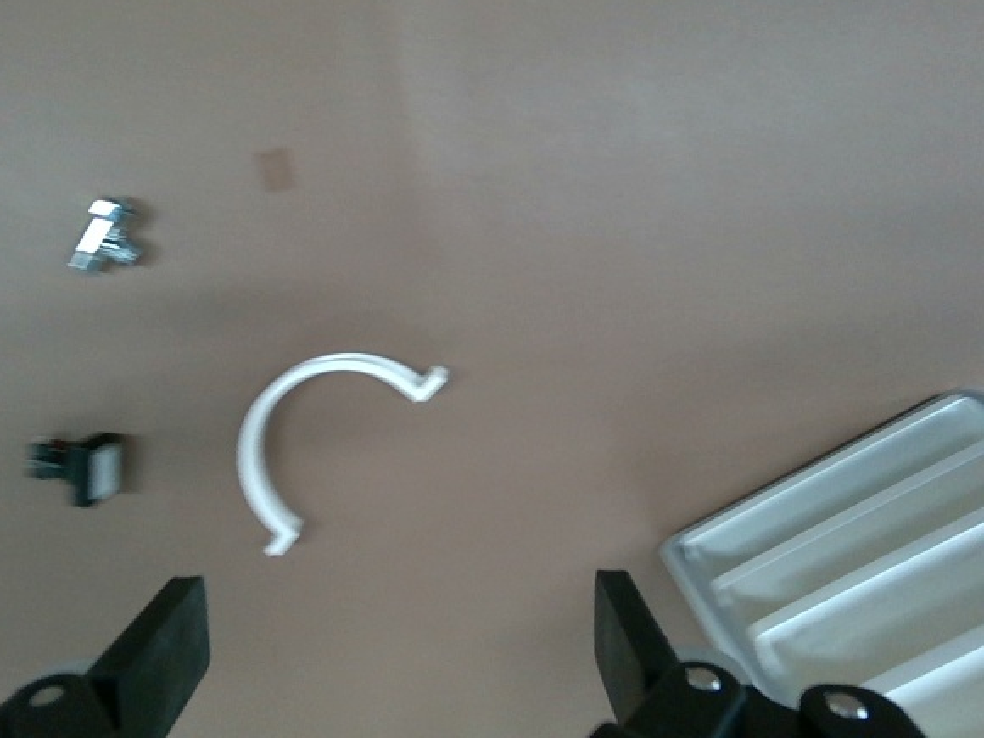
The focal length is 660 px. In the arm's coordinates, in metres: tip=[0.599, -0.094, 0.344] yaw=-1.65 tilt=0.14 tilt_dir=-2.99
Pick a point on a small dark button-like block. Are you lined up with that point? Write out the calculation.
Small dark button-like block: at (82, 467)
Going straight down, the gripper lands at: (417, 317)
Gap right in the picture ≈ -0.253 m
Gap up in the picture ≈ -0.100 m
Picture right, in the arm's axes = (cos(yaw), sin(yaw)) = (cos(-1.65), sin(-1.65)) = (-0.079, -0.997)
Picture up, in the arm's axes = (-sin(yaw), cos(yaw)) = (0.997, -0.079)
Move = gap right × picture right + gap up × picture up = -0.253 × (-0.079, -0.997) + (-0.100) × (0.997, -0.079) = (-0.080, 0.260) m
Goal = tip + move = (0.599, -0.094) + (-0.080, 0.260) = (0.519, 0.166) m
Distance to move = √((-0.080)² + 0.260²) = 0.272 m
Lined up (within 0.02 m)? 0.272 ≥ 0.02, so no
